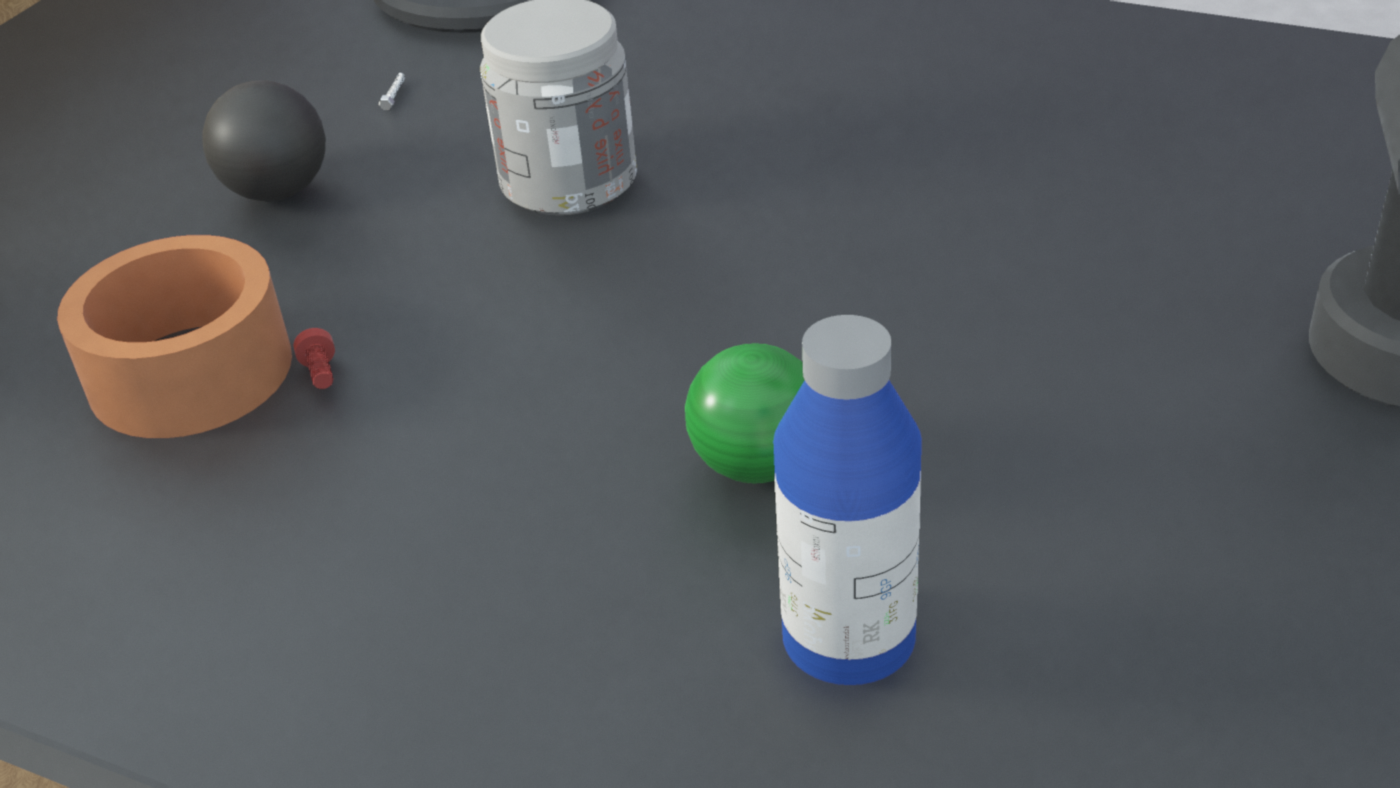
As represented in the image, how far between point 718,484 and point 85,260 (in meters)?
0.401

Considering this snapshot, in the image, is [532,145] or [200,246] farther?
[532,145]

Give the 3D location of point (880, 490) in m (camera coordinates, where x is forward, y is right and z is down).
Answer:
(0.558, 0.062, 0.033)

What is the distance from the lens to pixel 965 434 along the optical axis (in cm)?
72.7

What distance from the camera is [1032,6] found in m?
1.042

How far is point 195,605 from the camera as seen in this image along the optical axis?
0.675 metres

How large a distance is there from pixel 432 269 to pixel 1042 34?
0.421m

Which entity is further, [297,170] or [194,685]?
[297,170]

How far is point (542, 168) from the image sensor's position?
2.830 feet

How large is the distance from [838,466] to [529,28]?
0.393 m

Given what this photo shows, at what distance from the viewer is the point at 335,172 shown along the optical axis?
36.93 inches

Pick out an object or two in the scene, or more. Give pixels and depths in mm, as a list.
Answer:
- bolt [389, 98]: 988 mm
- ball [742, 409]: 671 mm

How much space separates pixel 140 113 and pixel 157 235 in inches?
5.83

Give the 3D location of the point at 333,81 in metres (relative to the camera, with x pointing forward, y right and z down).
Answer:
(1.024, -0.232, -0.198)

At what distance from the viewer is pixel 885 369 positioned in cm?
54.4

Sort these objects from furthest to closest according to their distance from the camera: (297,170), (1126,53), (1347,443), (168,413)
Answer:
1. (1126,53)
2. (297,170)
3. (168,413)
4. (1347,443)

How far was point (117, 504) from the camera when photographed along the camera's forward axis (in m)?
0.727

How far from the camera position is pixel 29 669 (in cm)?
65.3
